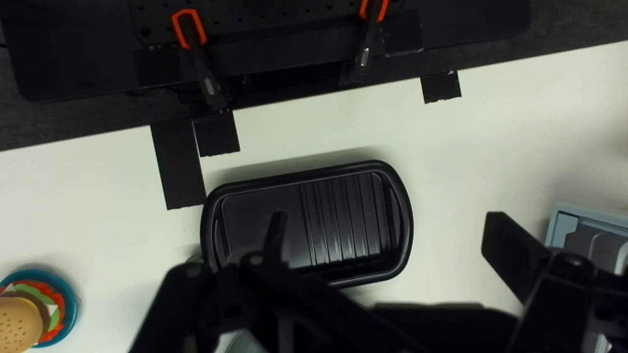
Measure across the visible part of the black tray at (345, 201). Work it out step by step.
Physical size ≈ 26.0 cm
Edges: (202, 249), (411, 215)
Apparent size = √((411 - 202)² + (249 - 215)²) = 212 px
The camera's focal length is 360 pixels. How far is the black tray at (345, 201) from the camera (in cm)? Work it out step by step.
Depth = focal length × physical size / apparent size = 360 × 26.0 / 212 = 44.2 cm
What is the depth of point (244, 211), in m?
0.462
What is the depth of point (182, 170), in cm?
45.4
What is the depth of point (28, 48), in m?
0.413
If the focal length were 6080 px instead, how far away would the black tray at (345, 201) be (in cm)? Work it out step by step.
Depth = focal length × physical size / apparent size = 6080 × 26.0 / 212 = 745.7 cm
